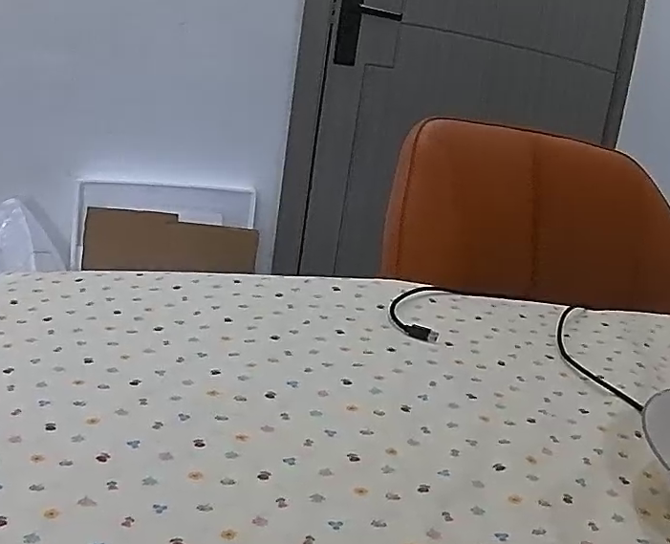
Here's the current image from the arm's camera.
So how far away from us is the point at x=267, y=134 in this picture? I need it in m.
approximately 1.74m

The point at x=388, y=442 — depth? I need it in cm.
approximately 41cm

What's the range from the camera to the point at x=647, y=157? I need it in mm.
approximately 1673mm

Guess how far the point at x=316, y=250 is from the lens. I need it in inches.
approximately 72in

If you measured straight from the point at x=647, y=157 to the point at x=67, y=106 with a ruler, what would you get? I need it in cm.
approximately 143cm

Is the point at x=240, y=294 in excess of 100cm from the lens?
no

